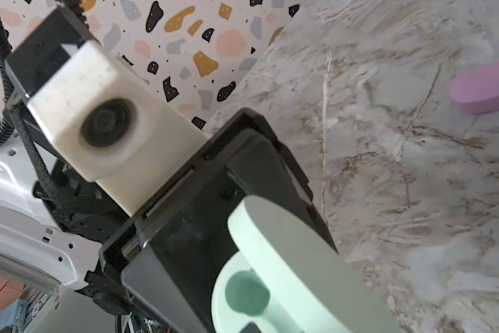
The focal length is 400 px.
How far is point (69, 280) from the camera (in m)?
0.453
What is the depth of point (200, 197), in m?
0.166
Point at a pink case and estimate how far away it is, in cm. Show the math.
Location: (488, 87)
Opposite edges: (482, 65), (492, 112)
Apparent span = sqrt((492 - 482)^2 + (112 - 65)^2) = 48 px
Real span: about 4.5 cm
Distance from the camera = focal length * real span / apparent span = 400 * 4.5 / 48 = 37.5 cm
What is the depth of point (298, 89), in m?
0.621
